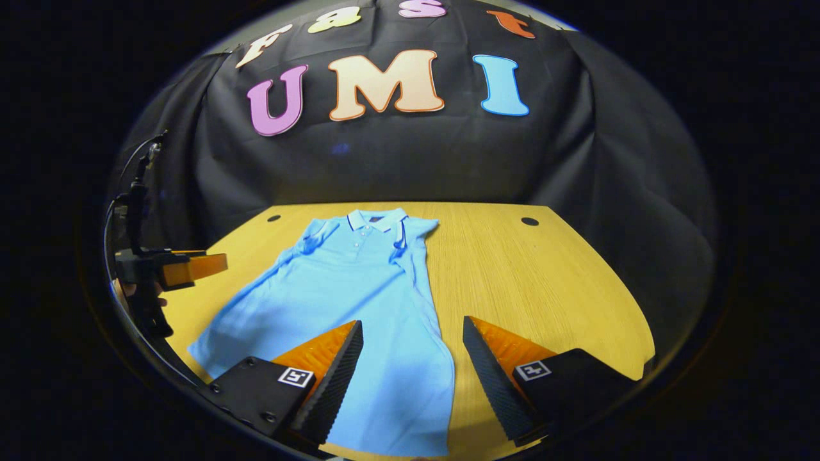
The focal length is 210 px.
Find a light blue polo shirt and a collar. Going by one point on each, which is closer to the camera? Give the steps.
Light blue polo shirt: pixel (348, 276), depth ≈ 36.4 cm
Collar: pixel (360, 216), depth ≈ 57.2 cm
Comparison: 36.4 < 57.2
Answer: light blue polo shirt
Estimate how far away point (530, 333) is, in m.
0.226
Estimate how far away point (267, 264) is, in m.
0.399
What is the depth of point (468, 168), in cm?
61.0
